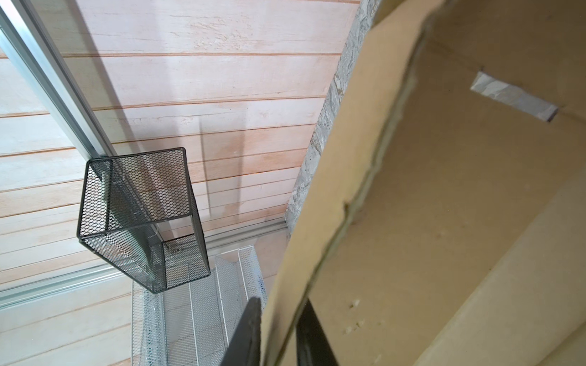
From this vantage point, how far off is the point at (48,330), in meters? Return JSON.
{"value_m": 0.56}

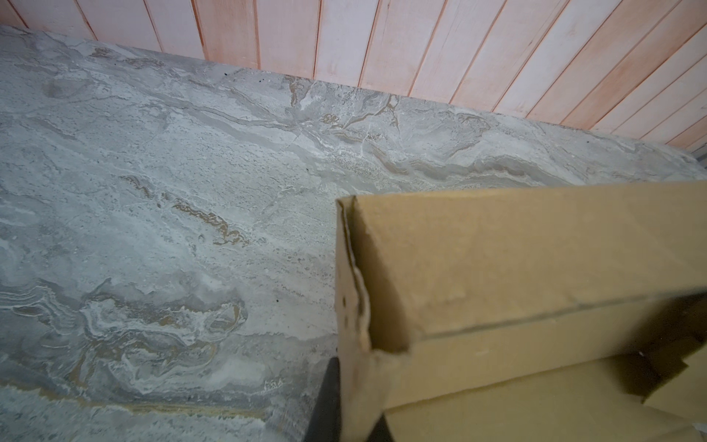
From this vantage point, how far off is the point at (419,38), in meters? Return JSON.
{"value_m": 0.31}

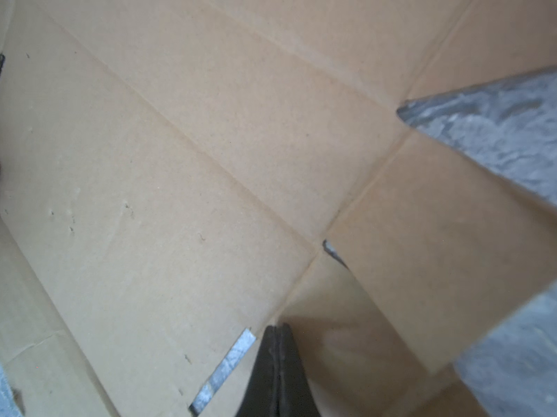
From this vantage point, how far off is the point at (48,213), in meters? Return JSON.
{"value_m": 0.16}

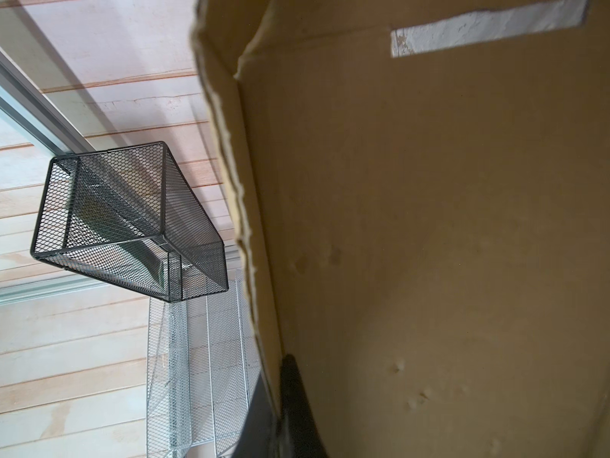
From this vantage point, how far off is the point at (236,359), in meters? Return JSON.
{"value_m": 0.61}

